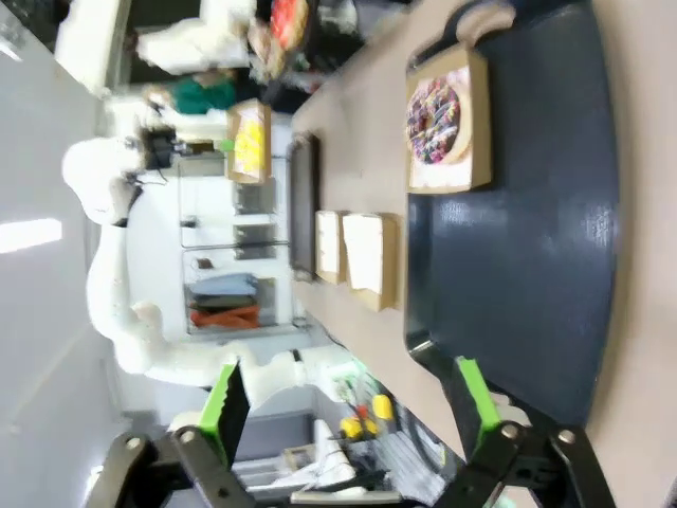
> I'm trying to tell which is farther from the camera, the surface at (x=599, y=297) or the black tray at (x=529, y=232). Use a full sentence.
Comparing the surface at (x=599, y=297) with the black tray at (x=529, y=232), the object at greater depth is the black tray at (x=529, y=232).
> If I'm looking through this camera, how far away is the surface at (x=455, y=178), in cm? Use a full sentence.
The surface at (x=455, y=178) appears at a camera distance of 36 cm.
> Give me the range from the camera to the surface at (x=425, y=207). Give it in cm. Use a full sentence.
From the lens, the surface at (x=425, y=207) is about 46 cm away.
